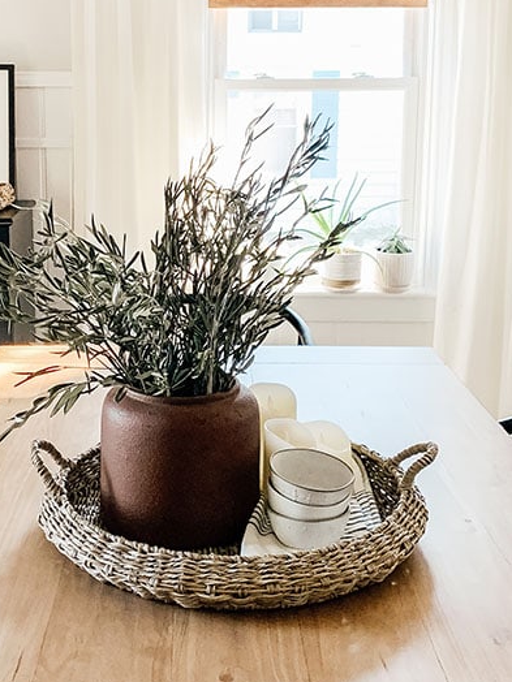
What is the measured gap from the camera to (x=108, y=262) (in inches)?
48.3

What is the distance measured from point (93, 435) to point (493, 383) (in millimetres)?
2101

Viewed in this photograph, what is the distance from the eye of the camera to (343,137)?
11.9 feet

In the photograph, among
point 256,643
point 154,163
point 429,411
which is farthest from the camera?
point 154,163

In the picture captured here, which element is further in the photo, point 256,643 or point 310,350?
point 310,350

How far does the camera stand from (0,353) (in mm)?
2335

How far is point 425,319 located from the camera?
12.1ft

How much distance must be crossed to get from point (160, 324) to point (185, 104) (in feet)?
7.34

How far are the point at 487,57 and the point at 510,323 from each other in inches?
34.9

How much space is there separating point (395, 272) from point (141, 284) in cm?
249

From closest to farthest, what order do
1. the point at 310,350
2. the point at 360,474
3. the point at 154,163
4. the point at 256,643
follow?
the point at 256,643, the point at 360,474, the point at 310,350, the point at 154,163

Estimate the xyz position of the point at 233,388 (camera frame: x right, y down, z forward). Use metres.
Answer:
(-0.03, 0.06, 1.29)

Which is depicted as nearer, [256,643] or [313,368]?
[256,643]

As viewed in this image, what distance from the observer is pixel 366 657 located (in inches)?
45.0

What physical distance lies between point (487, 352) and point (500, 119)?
78cm

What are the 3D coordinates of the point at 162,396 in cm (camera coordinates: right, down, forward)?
(-11, 7, 125)

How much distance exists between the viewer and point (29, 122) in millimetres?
3385

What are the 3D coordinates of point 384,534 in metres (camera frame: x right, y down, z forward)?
(0.16, 0.23, 1.29)

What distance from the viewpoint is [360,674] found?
3.65 feet

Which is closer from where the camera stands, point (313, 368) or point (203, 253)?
point (203, 253)

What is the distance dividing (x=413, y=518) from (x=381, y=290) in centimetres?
236

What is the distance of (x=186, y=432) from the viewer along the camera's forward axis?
4.07 ft

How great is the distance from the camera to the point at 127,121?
3.28 metres
